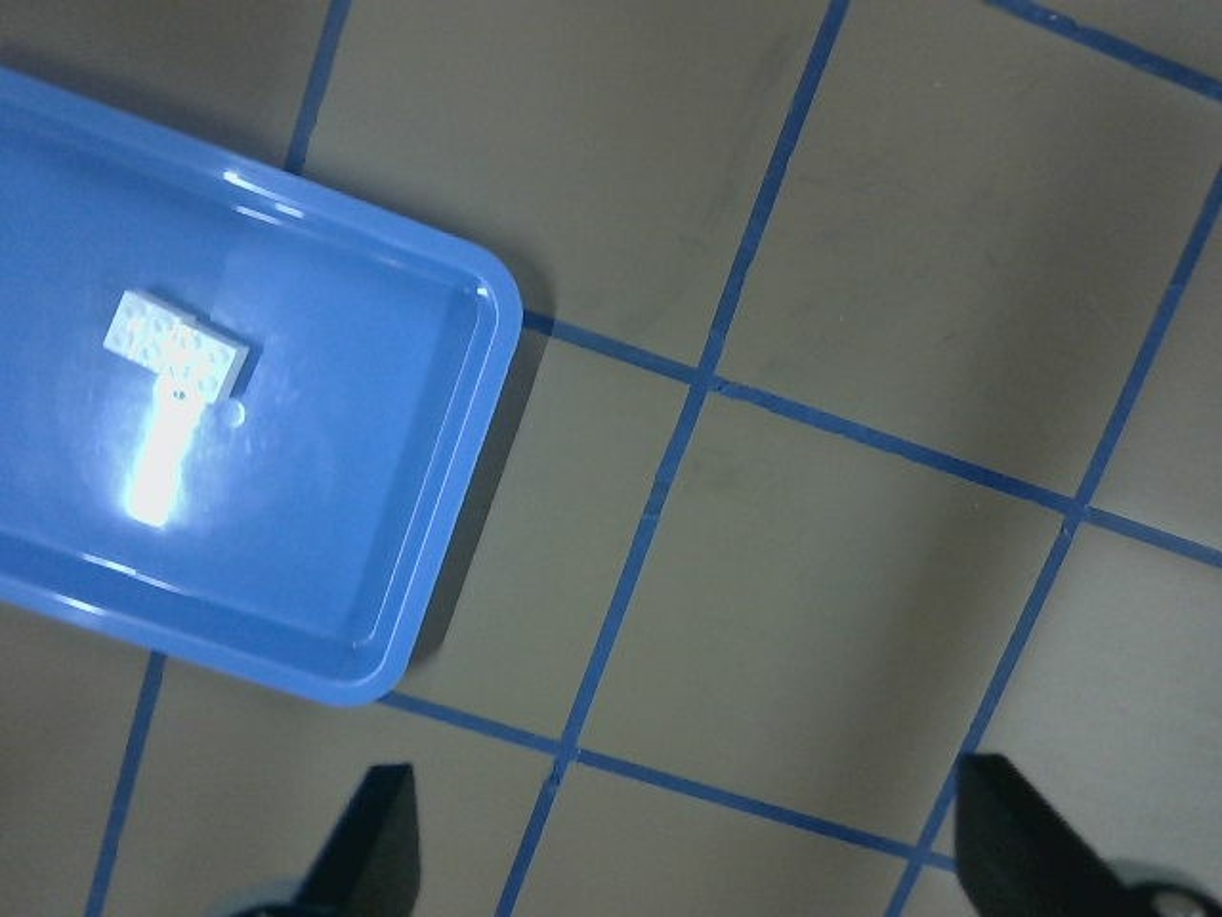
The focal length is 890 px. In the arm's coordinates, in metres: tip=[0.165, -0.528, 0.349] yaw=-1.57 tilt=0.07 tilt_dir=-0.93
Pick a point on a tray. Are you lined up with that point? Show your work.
Tray: pixel (256, 533)
Where the gripper would land: (605, 515)
Error right in the image ≈ -0.198 m
Error up in the image ≈ -0.004 m
Image right, in the arm's axes = (cos(yaw), sin(yaw)) = (cos(-1.57), sin(-1.57)) = (0.001, -1.000)
Image up, in the arm's axes = (-sin(yaw), cos(yaw)) = (1.000, 0.001)
Move = error right × image right + error up × image up = -0.198 × (0.001, -1.000) + (-0.004) × (1.000, 0.001) = (-0.004, 0.198) m
New position = tip + move = (0.165, -0.528) + (-0.004, 0.198) = (0.161, -0.330) m
Distance to move = √((-0.004)² + 0.198²) = 0.198 m
Lined up (within 0.02 m)? 0.198 ≥ 0.02, so no
